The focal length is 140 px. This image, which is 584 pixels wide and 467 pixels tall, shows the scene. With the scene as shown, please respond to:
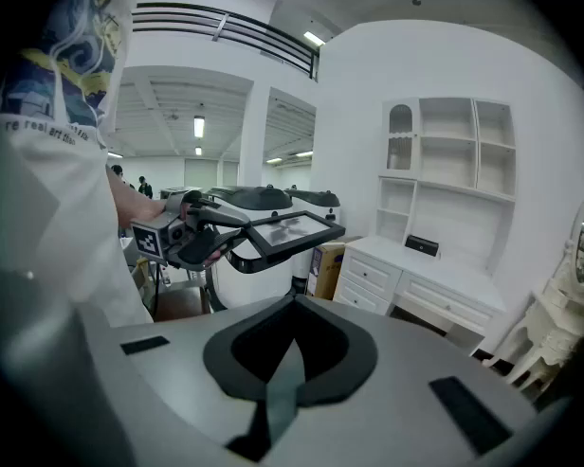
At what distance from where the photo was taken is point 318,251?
1.074m

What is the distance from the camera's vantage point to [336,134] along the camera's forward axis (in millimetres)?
1532

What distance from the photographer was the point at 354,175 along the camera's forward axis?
1.422 metres

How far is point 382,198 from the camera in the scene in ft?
3.408

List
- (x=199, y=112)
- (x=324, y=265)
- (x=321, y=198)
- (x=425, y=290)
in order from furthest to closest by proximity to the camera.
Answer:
(x=199, y=112), (x=321, y=198), (x=324, y=265), (x=425, y=290)

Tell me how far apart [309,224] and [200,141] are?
223.30 inches

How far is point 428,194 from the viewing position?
83.6 centimetres

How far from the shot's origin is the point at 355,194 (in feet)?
4.739

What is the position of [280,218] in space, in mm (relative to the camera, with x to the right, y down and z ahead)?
(-23, -29, 275)

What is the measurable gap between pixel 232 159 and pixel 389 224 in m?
5.316

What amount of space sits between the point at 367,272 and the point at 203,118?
344.1cm

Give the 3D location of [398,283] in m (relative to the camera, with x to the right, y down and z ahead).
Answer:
(0.569, 0.275, 0.641)

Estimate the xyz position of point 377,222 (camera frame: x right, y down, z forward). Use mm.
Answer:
(719, -93, 1091)

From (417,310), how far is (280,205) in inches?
41.22

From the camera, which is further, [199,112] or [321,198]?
[199,112]

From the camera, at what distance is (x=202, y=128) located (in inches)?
95.86

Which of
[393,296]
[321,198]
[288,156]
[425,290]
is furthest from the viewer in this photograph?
[288,156]

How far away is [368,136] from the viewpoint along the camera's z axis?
1.184 m

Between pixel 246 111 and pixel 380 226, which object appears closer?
pixel 380 226

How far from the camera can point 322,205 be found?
125.4 cm

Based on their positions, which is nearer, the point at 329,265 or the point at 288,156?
the point at 329,265

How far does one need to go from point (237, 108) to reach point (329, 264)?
329.0cm

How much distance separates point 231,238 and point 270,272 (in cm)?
75.5
